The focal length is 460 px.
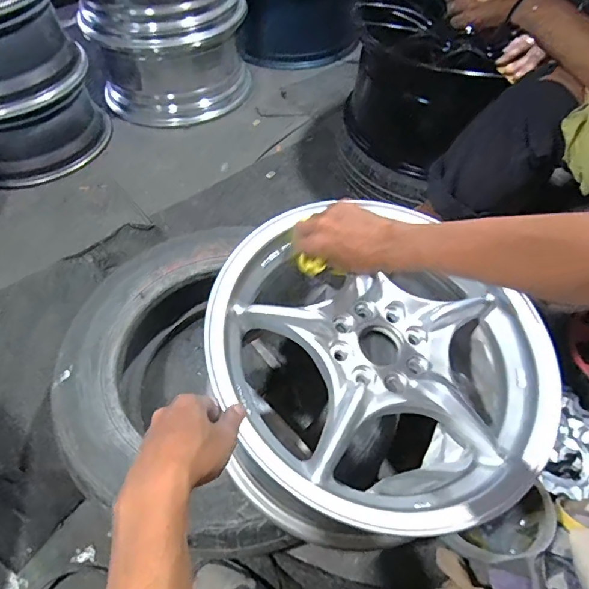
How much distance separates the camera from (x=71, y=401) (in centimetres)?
66.5

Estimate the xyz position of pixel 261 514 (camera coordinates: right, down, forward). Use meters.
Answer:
(-0.042, 0.276, 0.574)

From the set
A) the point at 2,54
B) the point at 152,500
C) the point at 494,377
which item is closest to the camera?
the point at 152,500

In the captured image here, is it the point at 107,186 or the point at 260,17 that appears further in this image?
the point at 260,17

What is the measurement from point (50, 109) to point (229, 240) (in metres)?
0.718

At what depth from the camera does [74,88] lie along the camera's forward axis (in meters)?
1.201

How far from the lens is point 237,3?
126.5cm

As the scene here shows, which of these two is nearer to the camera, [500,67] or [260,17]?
[500,67]

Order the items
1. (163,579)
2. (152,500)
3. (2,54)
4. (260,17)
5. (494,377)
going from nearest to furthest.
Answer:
(163,579)
(152,500)
(494,377)
(2,54)
(260,17)

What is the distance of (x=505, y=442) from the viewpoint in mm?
543

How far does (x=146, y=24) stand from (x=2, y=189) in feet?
1.899

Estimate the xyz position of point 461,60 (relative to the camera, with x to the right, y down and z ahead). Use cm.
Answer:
(31.2, -43.8, 85.3)

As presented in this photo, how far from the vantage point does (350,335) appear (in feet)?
1.794

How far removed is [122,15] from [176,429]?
3.937 ft

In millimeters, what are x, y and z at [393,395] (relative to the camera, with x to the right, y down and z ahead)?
(110, 112, 507)

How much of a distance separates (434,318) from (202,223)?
71.1cm

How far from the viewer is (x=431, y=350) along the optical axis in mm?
557

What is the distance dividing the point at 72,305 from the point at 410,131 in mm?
798

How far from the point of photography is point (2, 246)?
110.2cm

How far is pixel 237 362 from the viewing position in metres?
0.517

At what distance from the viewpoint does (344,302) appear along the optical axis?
1.923ft

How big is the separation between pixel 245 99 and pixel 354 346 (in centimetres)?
115.0

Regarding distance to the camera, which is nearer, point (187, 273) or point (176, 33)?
point (187, 273)
